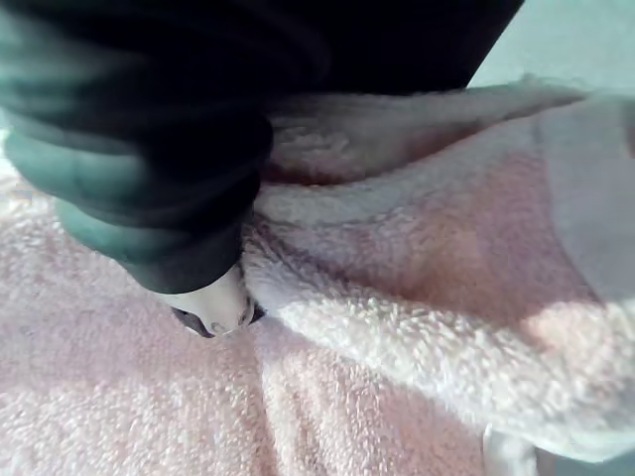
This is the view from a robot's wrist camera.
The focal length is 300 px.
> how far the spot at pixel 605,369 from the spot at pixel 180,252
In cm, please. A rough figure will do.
12 centimeters
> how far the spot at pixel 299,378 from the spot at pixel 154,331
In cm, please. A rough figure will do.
6 centimeters
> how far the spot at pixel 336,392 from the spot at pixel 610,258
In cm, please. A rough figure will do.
10 centimeters
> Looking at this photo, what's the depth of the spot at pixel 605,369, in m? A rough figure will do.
0.08 meters
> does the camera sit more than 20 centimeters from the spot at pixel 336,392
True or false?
false
